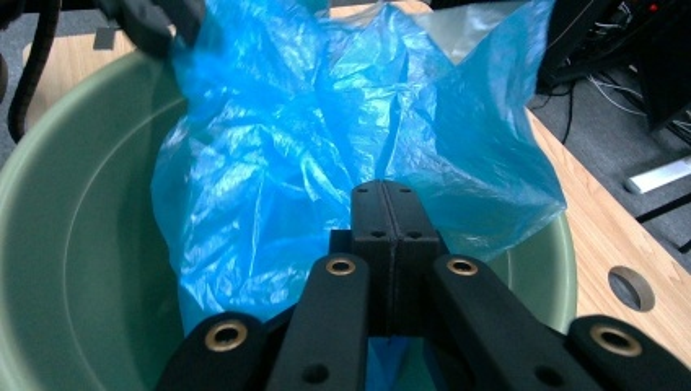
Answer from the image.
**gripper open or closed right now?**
It looks closed, with the two jaws together.

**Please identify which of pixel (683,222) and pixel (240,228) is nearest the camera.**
pixel (240,228)

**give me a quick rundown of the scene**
A black gripper is reaching over a round green tub with a crumpled blue plastic bag in it. The tub sits on a light wood tabletop with a round hole in it. There's grey carpet and some cables in the background.

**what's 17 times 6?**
17 times 6 is 102.

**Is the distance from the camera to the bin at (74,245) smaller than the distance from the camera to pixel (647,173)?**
yes

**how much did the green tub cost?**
Can't tell from the photo.

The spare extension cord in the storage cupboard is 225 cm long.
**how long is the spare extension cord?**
The spare extension cord is 225 cm long.

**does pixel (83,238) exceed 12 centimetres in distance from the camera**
yes

